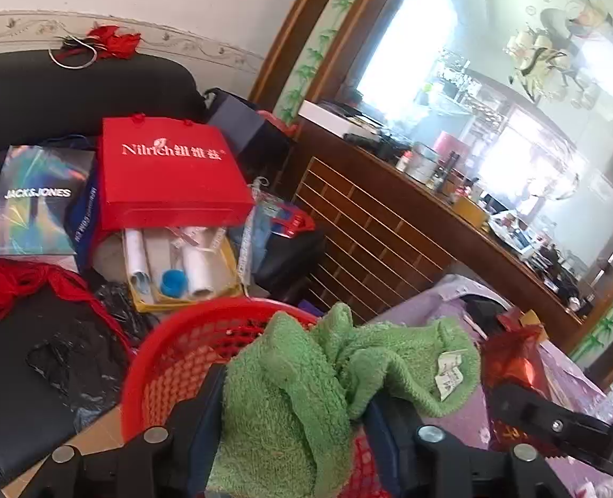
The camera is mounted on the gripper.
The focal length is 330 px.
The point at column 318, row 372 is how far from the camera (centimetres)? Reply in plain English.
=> Measured from the camera, the point at column 318, row 372 is 9.2 cm away.
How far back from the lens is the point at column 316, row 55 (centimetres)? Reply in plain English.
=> The distance from the camera to the point at column 316, row 55 is 115.8 cm.
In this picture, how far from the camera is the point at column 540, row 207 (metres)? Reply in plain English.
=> The distance between the lens and the point at column 540, row 207 is 0.899 m.
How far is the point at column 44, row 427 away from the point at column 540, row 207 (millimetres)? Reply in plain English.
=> A string stretched from the point at column 44, row 427 to the point at column 540, row 207 would measure 1411 mm.
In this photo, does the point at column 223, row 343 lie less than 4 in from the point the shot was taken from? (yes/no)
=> No
